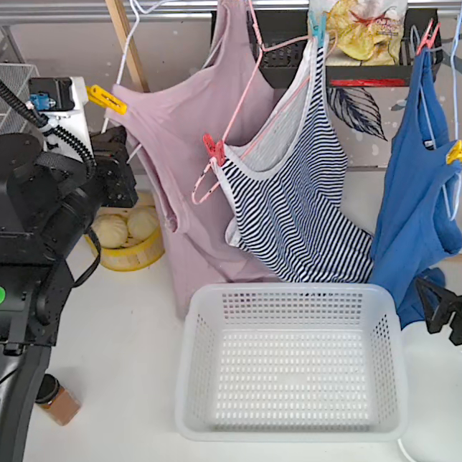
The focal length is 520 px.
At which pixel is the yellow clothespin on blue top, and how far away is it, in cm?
(460, 152), 63.6 cm
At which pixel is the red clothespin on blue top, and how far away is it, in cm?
(428, 39), 79.9 cm
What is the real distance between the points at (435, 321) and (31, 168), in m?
0.513
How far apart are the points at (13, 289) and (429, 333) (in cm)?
50.9
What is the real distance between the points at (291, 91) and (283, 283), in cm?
32.9
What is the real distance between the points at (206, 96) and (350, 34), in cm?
28.9
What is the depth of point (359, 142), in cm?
124.1
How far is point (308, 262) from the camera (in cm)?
97.4
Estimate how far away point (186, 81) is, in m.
0.673
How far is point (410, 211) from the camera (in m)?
0.785
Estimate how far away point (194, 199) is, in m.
0.679
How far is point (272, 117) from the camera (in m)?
0.802
